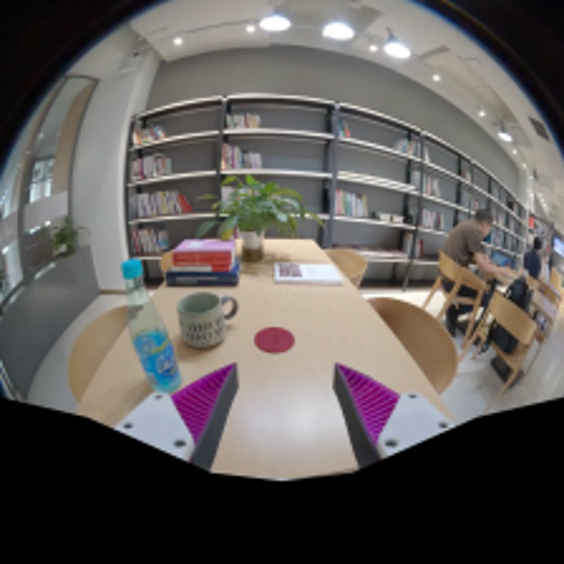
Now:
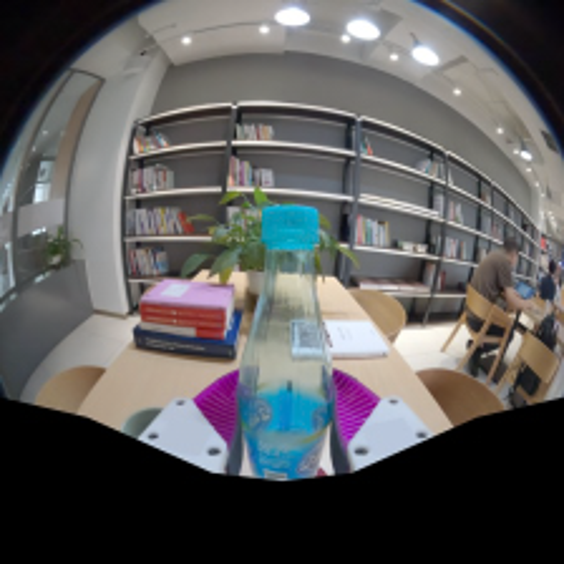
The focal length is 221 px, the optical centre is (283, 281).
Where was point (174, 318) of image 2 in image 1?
[197, 260]
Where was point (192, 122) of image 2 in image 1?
[186, 113]
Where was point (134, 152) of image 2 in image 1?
[134, 143]
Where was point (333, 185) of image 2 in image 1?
[315, 164]
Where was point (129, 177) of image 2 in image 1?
[130, 166]
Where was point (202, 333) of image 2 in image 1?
[216, 268]
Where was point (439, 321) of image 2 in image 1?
[419, 286]
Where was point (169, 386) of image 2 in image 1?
hidden
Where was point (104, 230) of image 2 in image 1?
[109, 215]
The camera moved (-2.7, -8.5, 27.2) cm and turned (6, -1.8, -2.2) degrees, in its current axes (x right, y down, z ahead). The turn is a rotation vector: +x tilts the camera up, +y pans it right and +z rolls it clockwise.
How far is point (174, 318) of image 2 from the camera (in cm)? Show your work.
Match in image 1: (197, 260)
Lens distortion: too large to triangulate
Depth by eye ≈ 42.0 cm
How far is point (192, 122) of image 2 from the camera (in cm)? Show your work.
Match in image 1: (186, 113)
Lens distortion: too large to triangulate
Depth by eye ≈ 162.3 cm
